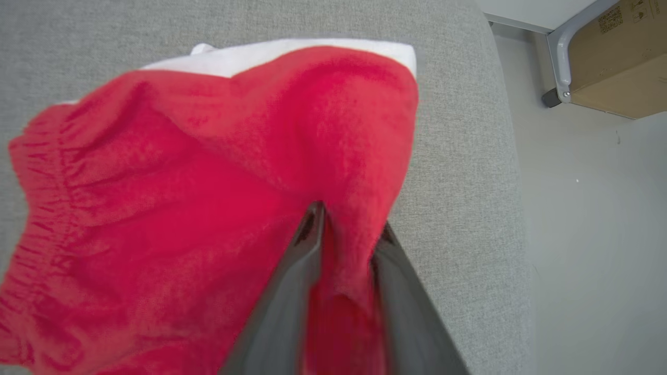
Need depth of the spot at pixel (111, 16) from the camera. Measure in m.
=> 0.136 metres.
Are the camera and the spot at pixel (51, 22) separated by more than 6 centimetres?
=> Yes
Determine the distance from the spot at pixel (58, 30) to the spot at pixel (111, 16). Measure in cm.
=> Just about 2.9 centimetres.
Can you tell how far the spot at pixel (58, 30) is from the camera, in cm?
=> 12.9 centimetres.
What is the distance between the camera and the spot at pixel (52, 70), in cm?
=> 12.6 centimetres from the camera.
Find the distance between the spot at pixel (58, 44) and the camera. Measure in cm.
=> About 12.8 centimetres from the camera.
